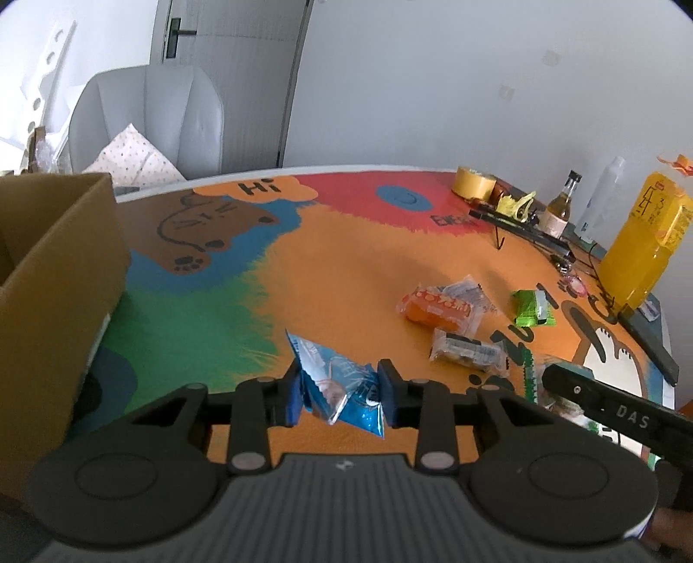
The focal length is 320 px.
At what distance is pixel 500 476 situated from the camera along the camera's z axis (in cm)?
5.1

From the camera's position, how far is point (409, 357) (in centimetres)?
23.8

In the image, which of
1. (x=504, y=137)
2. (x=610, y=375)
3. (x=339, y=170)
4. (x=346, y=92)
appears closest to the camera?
(x=610, y=375)

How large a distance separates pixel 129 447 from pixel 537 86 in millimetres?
1070

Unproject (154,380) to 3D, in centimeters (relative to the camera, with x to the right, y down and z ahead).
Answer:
(-12.0, 5.7, 17.5)

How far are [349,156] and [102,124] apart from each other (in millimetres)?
1089

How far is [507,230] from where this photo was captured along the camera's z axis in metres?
0.484

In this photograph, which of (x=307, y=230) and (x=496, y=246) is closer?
(x=307, y=230)

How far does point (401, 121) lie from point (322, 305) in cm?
112.7

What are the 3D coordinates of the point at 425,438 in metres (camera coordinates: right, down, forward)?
(0.019, 0.035, 0.068)

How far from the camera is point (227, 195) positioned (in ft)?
1.245

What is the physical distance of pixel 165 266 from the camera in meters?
0.257

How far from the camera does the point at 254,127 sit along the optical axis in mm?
1709

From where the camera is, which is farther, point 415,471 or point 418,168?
point 418,168

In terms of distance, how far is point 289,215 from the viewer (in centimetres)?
36.9

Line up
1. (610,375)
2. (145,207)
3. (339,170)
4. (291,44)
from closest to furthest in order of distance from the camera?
(610,375) < (145,207) < (339,170) < (291,44)

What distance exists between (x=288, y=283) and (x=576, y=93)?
3.015 ft

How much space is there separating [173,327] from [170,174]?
75.0cm

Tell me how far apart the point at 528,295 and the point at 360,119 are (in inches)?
50.31

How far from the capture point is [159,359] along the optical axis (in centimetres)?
18.8

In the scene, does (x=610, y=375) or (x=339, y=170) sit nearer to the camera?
(x=610, y=375)

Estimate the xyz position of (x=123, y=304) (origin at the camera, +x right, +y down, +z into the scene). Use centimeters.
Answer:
(-17.5, 1.1, 21.3)

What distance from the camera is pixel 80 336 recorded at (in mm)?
138
